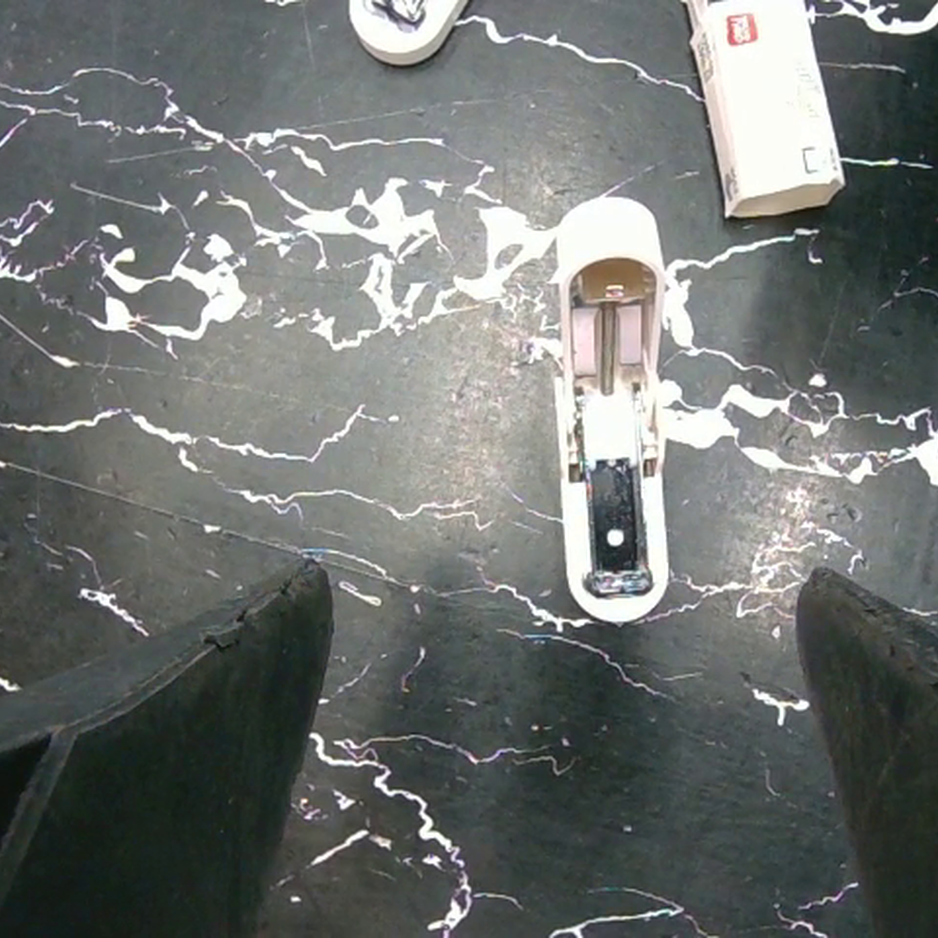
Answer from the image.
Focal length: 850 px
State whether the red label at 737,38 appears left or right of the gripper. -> right
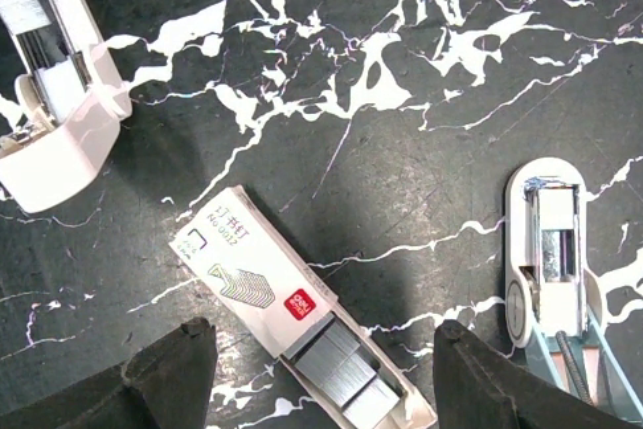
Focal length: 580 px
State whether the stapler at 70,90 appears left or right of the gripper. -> left
